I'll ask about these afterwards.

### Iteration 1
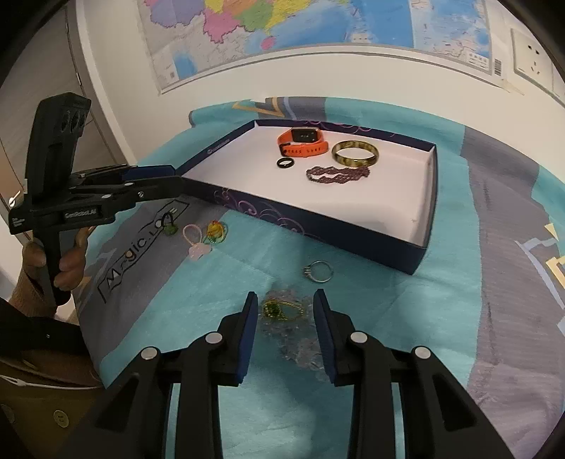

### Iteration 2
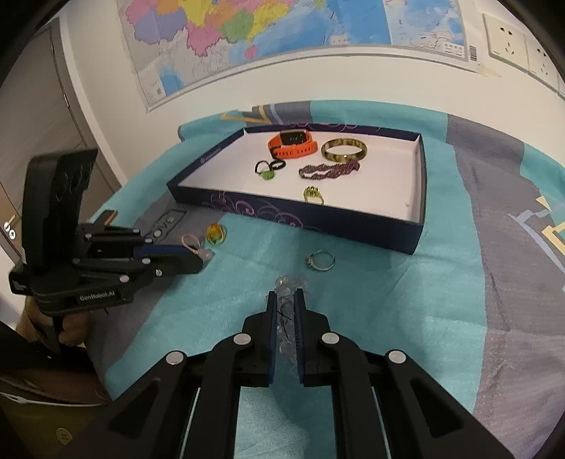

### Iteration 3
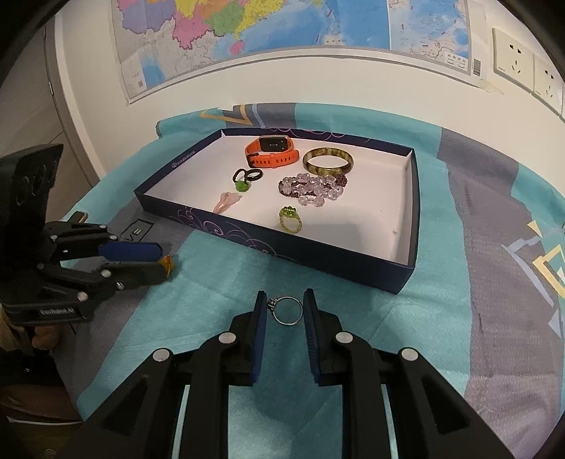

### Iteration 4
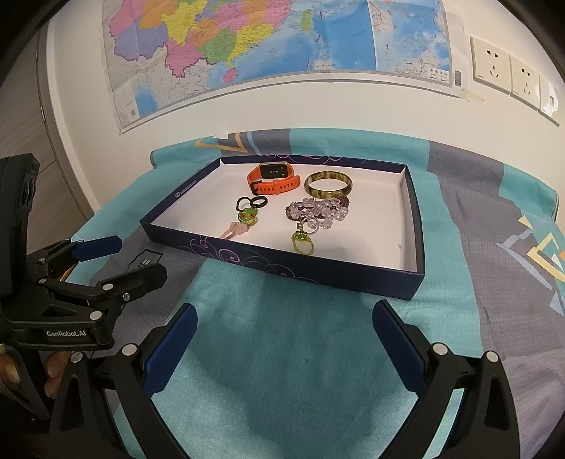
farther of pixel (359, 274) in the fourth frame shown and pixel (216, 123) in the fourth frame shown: Pixel (216, 123) in the fourth frame shown.
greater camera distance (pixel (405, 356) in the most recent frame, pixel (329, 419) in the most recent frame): Pixel (329, 419) in the most recent frame.
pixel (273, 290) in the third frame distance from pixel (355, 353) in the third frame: 9 centimetres.
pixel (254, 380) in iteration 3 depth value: 7 centimetres.
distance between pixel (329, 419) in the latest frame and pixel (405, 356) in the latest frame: 7 centimetres.
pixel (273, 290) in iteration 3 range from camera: 15 centimetres.
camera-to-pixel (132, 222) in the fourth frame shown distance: 29 centimetres.
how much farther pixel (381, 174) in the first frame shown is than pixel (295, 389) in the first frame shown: 11 centimetres.
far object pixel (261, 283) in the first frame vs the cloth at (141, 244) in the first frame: The cloth at (141, 244) in the first frame.
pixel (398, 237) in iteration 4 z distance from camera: 19 centimetres.
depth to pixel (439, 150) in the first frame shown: 26 centimetres.
